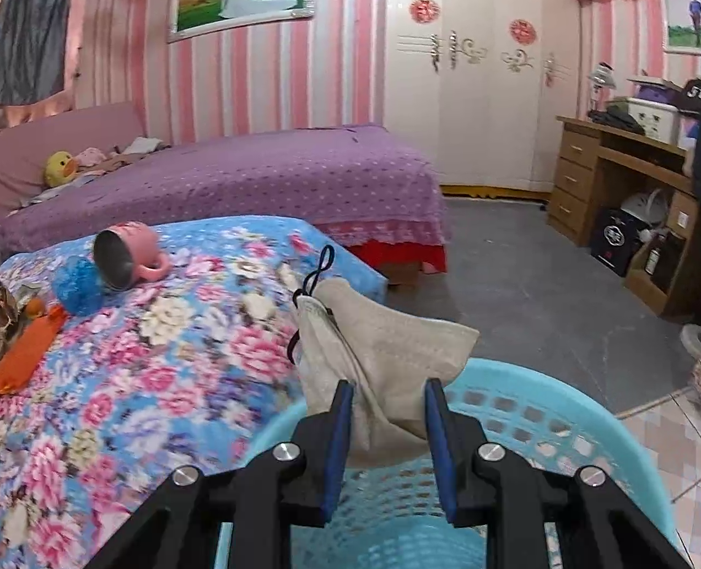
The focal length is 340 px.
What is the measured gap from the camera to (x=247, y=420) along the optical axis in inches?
7.94

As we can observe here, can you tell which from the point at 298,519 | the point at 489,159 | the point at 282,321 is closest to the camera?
the point at 298,519

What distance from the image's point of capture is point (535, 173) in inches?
90.65

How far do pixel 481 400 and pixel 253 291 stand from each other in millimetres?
231

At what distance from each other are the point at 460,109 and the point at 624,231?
1.398 m

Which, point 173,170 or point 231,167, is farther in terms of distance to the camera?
point 173,170

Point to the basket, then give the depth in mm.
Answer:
(594,434), 167 mm

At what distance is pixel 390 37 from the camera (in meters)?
1.847

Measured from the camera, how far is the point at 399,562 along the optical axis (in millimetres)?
271

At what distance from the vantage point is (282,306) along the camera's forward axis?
326 mm

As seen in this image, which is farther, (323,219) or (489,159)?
(489,159)

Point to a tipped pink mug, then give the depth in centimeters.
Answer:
(129,255), 33.1 centimeters

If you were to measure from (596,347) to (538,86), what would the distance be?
210.7 centimetres

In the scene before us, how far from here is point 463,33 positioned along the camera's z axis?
1.817m

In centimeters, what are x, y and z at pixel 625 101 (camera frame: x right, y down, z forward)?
(160.9, -115.3, 131.4)

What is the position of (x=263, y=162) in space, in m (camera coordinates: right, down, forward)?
(-0.305, -0.418, 1.087)

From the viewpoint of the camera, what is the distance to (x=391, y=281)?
1.212 meters

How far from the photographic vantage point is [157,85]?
2.377 metres

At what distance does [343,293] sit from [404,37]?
242.4cm
